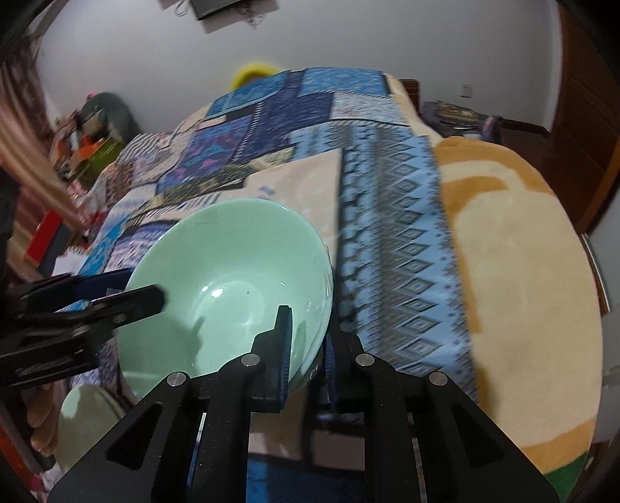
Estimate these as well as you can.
how far is the pale green bowl seen at [225, 271] from the spot at pixel [352, 399] in real life
Tell me briefly.

Close to 13.0 centimeters.

how far is the spot at pixel [453, 235] from the spot at pixel [121, 136] in real life
Tell me briefly.

Close to 175.8 centimeters.

how far is the spot at pixel [116, 356] from the spot at pixel [241, 115] in real life
Tell me briefly.

Close to 57.2 centimeters.

how far is the spot at pixel [164, 78] from the spot at pixel [379, 179] in real life
Tell me briefly.

Close to 156.9 centimeters.

Compute the depth of the pale green bowl seen at [225, 271] in camera coordinates. Tell me briefly.

16.6 centimeters, roughly.

